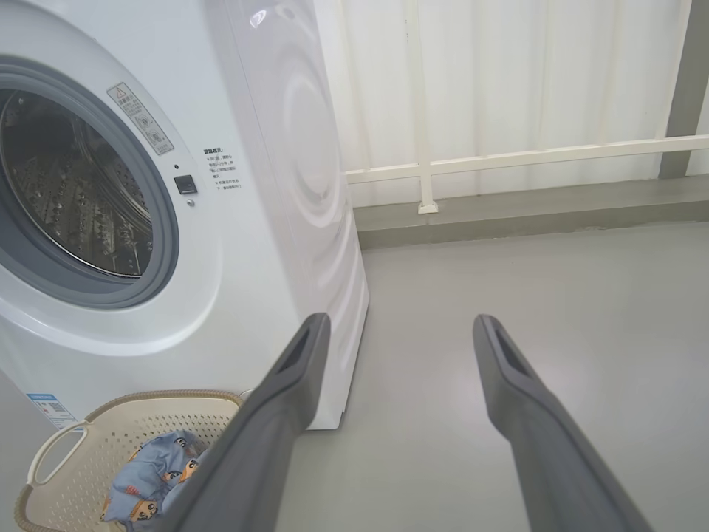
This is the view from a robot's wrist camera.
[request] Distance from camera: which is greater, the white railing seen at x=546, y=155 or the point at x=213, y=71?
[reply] the white railing seen at x=546, y=155
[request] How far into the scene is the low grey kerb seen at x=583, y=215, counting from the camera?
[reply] 45 inches
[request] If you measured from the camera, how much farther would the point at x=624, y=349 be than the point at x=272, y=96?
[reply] 7 inches
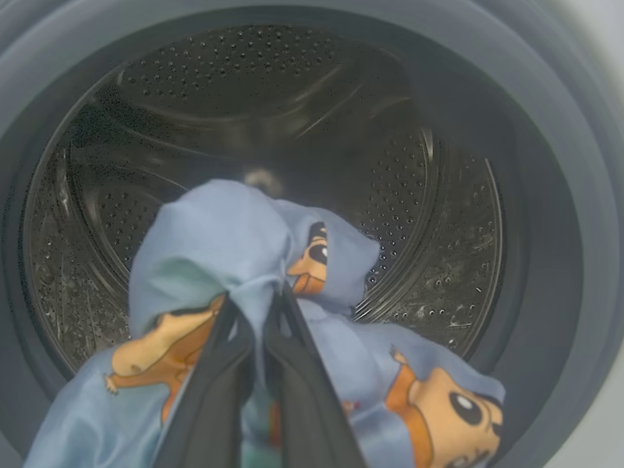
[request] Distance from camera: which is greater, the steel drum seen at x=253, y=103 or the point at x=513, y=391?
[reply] the steel drum seen at x=253, y=103
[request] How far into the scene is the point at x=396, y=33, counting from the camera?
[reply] 5 inches
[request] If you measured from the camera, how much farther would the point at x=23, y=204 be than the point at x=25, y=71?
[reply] 3 inches
